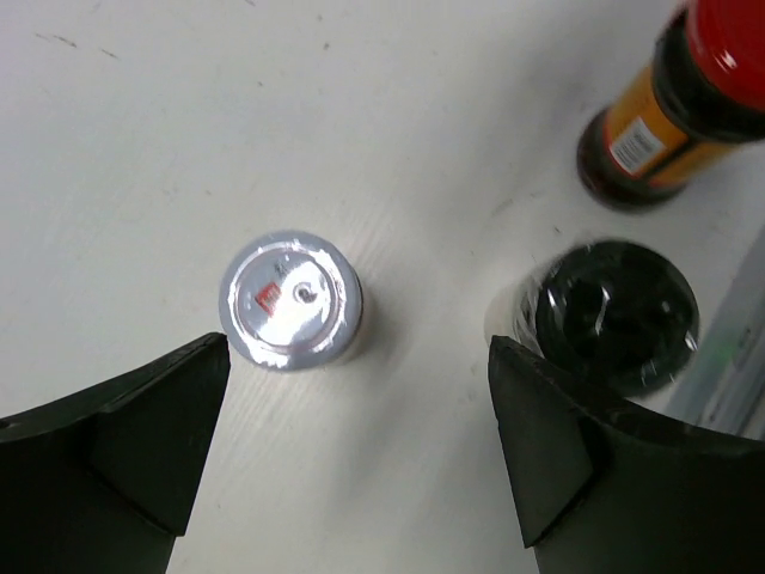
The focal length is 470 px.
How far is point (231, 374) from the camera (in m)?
0.294
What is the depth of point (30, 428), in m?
0.073
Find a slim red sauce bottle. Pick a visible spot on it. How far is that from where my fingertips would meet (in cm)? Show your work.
Where the fingertips would meet: pixel (356, 344), depth ~ 14.9 cm
Slim red sauce bottle: pixel (695, 104), depth ~ 18.0 cm
Forward = object depth - fingertip depth = 18.0 - 14.9 = 3.1 cm
Right of the fingertips ~ 13.0 cm
Down from the fingertips ~ -8.9 cm
Straight-line distance = sqrt(forward**2 + right**2 + down**2) = sqrt(3.1**2 + 13.0**2 + (-8.9)**2) = 16.1 cm
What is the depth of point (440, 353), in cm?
28.6
